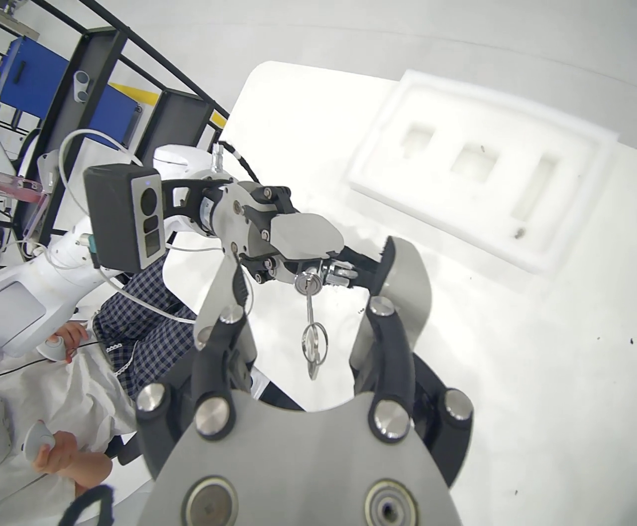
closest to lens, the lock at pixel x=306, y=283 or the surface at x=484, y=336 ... The lock at pixel x=306, y=283
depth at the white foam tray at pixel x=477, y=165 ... 33 cm
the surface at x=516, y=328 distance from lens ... 32 cm
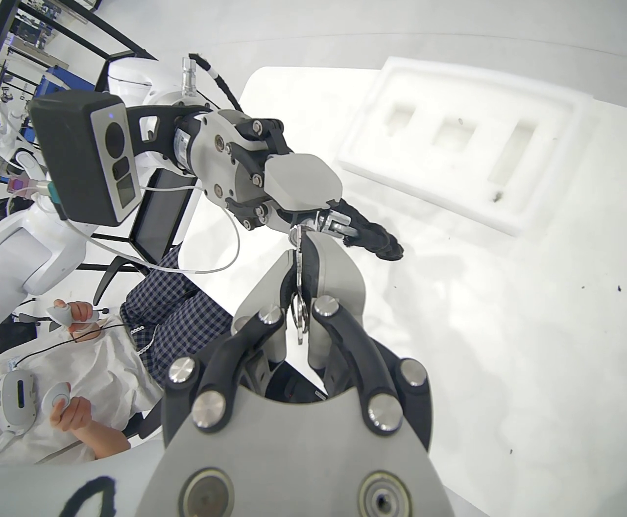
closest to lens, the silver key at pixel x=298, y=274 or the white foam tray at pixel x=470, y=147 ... The silver key
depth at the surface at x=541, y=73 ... 79 cm
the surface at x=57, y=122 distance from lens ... 11 cm
